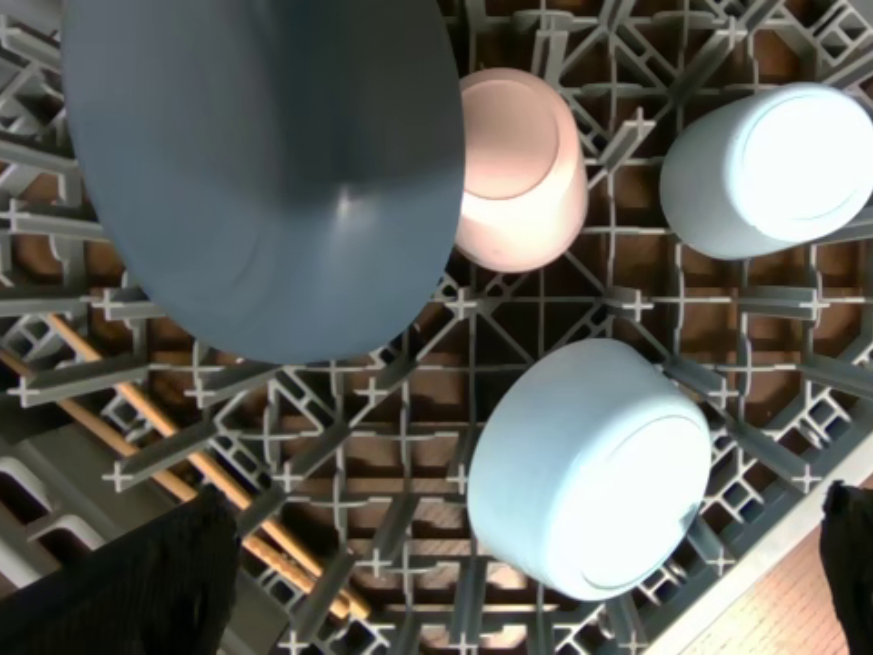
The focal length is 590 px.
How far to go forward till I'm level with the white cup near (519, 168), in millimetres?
146mm along the approach axis.
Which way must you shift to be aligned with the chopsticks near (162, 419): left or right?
left
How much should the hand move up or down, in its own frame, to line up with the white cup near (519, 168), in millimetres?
For the arm to point straight at the white cup near (519, 168), its up/down shift in the gripper's frame is 34mm up.
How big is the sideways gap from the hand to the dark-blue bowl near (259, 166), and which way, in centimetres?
Should be 9cm left.
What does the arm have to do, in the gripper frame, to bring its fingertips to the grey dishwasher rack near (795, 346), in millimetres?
It's 161mm right, 83mm down and 236mm forward in the gripper's frame.
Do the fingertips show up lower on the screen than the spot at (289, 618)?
No.
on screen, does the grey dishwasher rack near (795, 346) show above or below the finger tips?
In the image, the grey dishwasher rack near (795, 346) is above the finger tips.
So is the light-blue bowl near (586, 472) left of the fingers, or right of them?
It's right for the light-blue bowl near (586, 472).
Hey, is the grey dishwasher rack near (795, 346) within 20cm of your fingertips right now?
No.
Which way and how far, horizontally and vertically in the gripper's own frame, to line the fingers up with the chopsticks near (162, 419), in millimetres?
Aligning the claw with the chopsticks near (162, 419) in the gripper frame takes 198mm left and 111mm down.
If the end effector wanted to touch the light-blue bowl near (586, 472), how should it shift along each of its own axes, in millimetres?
Measured from the fingertips in gripper coordinates, the light-blue bowl near (586, 472) lies 26mm right, 74mm down and 111mm forward.
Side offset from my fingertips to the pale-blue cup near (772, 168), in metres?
0.09m right or so.
